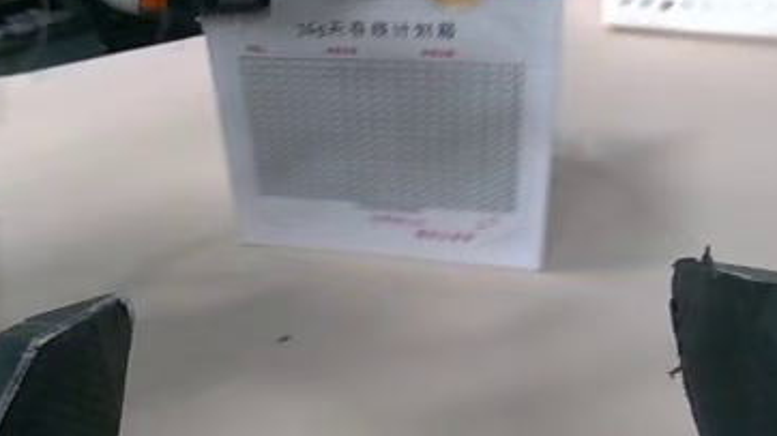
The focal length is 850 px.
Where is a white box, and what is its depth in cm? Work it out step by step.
Pixel: (391, 114)
Edges: (212, 62), (556, 91)
Apparent size = sqrt((556 - 212)^2 + (91 - 62)^2) = 345 px
Physical size ≈ 16.6 cm
Distance from the camera = focal length * physical size / apparent size = 850 * 16.6 / 345 = 40.9 cm
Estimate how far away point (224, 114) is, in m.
0.433
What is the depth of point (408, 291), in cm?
42.3
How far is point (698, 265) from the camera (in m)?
0.096
